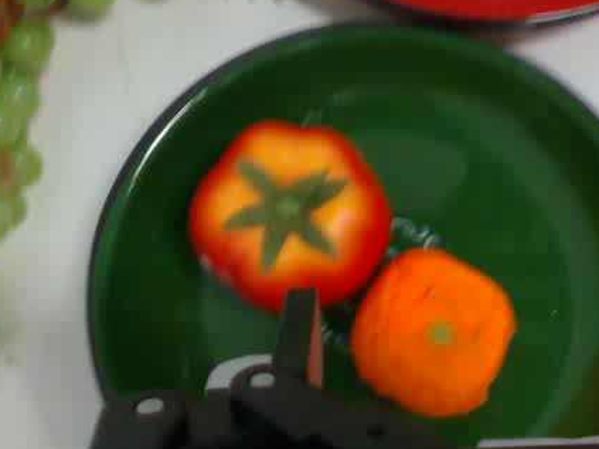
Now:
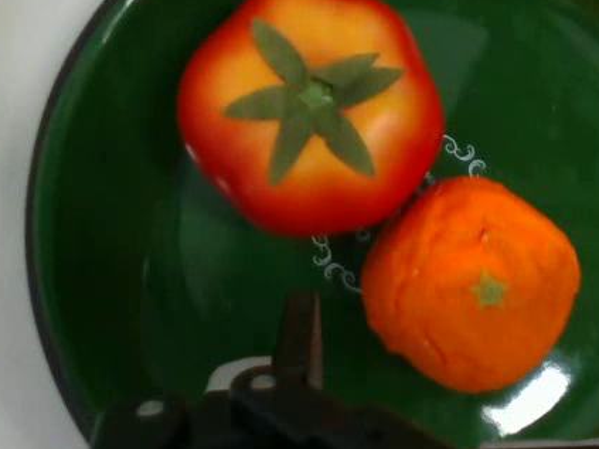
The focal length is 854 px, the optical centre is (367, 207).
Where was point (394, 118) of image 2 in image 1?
[348, 214]
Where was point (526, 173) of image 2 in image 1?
[468, 242]
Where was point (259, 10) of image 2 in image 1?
[241, 148]
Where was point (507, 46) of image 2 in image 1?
[440, 146]
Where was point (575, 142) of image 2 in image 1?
[503, 213]
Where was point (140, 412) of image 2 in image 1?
on the gripper
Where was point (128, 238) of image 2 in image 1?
[163, 333]
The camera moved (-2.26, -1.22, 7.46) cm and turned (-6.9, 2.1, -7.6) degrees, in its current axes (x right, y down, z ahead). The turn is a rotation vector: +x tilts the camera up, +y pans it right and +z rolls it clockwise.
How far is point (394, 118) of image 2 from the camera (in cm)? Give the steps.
Match in image 1: (348, 214)
Lens distortion: small
Corrected for the turn = (348, 214) rotated by (6.9, -2.1, 7.6) degrees = (323, 106)
Disparity in x = 323 - 394 = -71 px
Pixels from centre = 323 - 367 = -44 px
Depth = (focal length * move right - pixels from centre * move ahead) / disparity = (854 * (-2.26) - (-44) * 7.46) / (-71) = (-1930.04 - (-328.24)) / (-71) = -1601.8 / (-71) = 22.6 cm
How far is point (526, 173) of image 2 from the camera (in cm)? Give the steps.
Match in image 1: (468, 242)
Lens distortion: small
Corrected for the turn = (468, 242) rotated by (6.9, -2.1, 7.6) degrees = (438, 150)
Disparity in x = 438 - 526 = -88 px
Pixels from centre = 438 - 367 = 71 px
Depth = (focal length * move right - pixels from centre * move ahead) / disparity = (854 * (-2.26) - 71 * 7.46) / (-88) = (-1930.04 - 529.66) / (-88) = -2459.7 / (-88) = 28.0 cm
